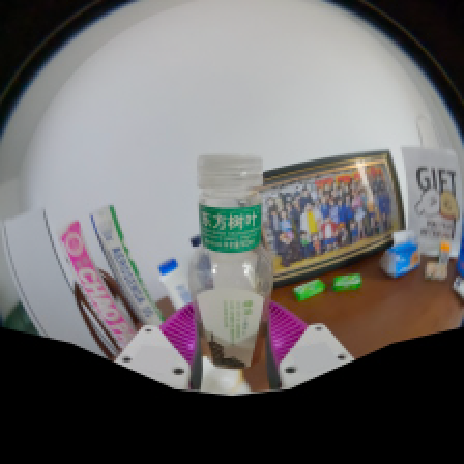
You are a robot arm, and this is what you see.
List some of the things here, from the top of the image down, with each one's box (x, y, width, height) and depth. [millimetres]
framed group photo: [261, 151, 143, 135], 498 mm
green and white box: [91, 205, 73, 120], 328 mm
white bottle with blue cap: [160, 259, 31, 52], 430 mm
green small packet: [334, 273, 29, 19], 404 mm
green small packet: [294, 280, 31, 20], 436 mm

